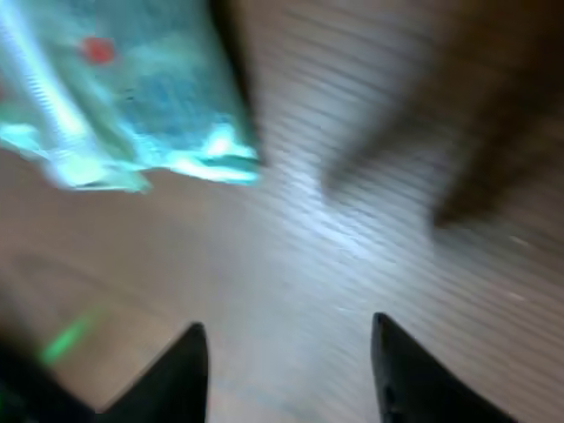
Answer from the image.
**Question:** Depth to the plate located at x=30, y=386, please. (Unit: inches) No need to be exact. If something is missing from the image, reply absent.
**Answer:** absent

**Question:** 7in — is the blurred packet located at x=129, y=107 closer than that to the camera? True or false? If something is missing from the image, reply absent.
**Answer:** true

